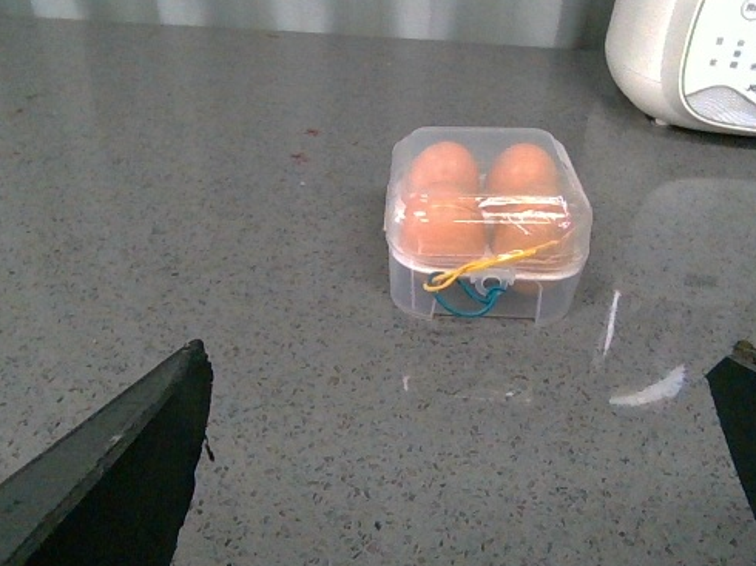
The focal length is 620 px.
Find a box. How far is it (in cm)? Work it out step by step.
Pixel: (488, 221)
Endpoints: (384, 219), (589, 228)
Apparent span = √((589 − 384)² + (228 − 219)²) = 205 px
Physical span ≈ 9.7 cm
Depth = focal length × physical span ÷ apparent span = 620 × 9.7 ÷ 205 = 29.3 cm
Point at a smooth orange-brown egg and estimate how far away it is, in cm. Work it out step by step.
Pixel: (443, 225)
Endpoints: (405, 215), (484, 230)
Apparent span = √((484 − 405)² + (230 − 215)²) = 80 px
Physical span ≈ 3.7 cm
Depth = focal length × physical span ÷ apparent span = 620 × 3.7 ÷ 80 = 28.7 cm
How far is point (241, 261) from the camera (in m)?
0.340
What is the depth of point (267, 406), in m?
0.255
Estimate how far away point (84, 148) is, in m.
0.451
